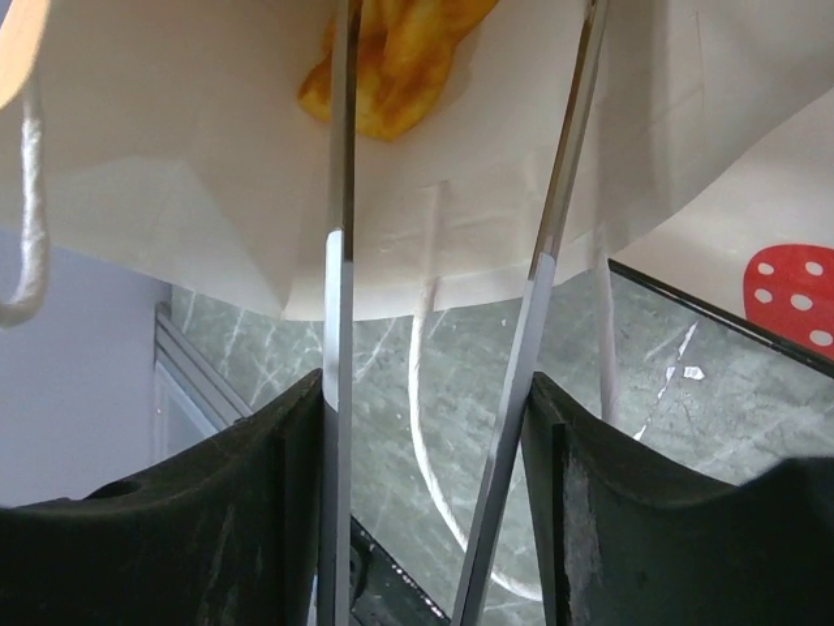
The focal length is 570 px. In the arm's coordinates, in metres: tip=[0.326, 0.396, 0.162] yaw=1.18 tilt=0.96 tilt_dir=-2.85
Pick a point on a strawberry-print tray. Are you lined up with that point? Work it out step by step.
Strawberry-print tray: pixel (830, 244)
Going straight down, the gripper lands at: (662, 306)
Error right in the picture ≈ 0.063 m
Error up in the picture ≈ 0.031 m
Picture right, in the arm's axes = (cos(yaw), sin(yaw)) = (cos(1.18), sin(1.18)) = (0.381, 0.925)
Picture up, in the arm's axes = (-sin(yaw), cos(yaw)) = (-0.925, 0.381)
Move = error right · picture right + error up · picture up = 0.063 · (0.381, 0.925) + 0.031 · (-0.925, 0.381) = (-0.005, 0.070) m
Goal = tip + move = (0.326, 0.396) + (-0.005, 0.070) = (0.321, 0.466) m
Length of the move = √((-0.005)² + 0.070²) = 0.070 m
Lined up (within 0.02 m)? 0.070 ≥ 0.02, so no
